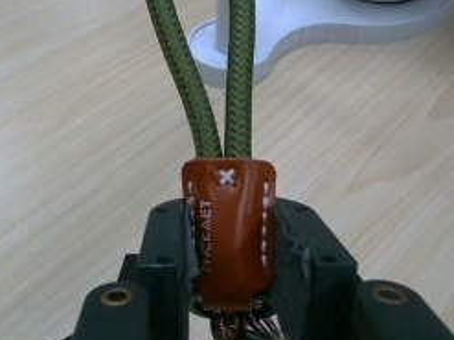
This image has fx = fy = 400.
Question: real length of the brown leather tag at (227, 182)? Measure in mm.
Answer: 33

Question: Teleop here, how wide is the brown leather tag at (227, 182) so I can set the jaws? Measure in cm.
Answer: 1.8

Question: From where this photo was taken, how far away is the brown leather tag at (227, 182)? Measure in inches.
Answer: 3.4

